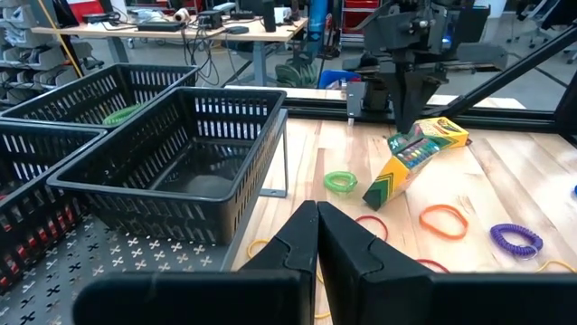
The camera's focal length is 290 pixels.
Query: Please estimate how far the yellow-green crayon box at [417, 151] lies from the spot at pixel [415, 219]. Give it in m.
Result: about 0.095 meters
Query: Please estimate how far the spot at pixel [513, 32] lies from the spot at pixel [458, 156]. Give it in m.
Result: about 4.050 meters
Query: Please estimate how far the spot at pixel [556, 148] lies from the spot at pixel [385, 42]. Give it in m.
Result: about 0.463 meters
